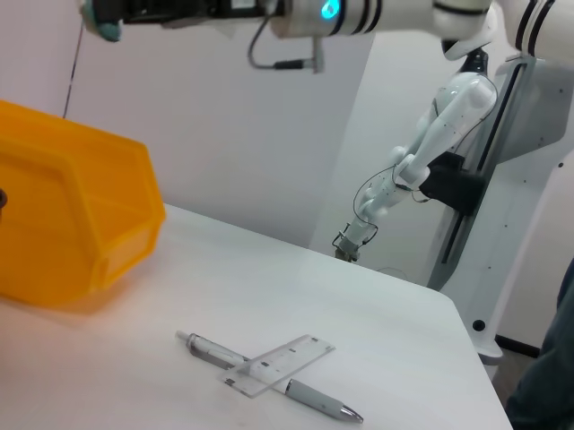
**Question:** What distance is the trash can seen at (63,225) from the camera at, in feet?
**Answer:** 1.3 feet

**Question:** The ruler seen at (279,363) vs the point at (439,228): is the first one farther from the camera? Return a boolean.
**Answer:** false

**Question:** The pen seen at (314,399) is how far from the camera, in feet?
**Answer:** 1.3 feet

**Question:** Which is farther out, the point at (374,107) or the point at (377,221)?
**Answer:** the point at (374,107)

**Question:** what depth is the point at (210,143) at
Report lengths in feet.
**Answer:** 2.6 feet

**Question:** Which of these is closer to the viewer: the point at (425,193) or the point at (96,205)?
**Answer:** the point at (96,205)

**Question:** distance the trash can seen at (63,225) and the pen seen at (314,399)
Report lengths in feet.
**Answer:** 0.7 feet

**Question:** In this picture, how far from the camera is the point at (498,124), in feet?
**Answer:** 6.3 feet

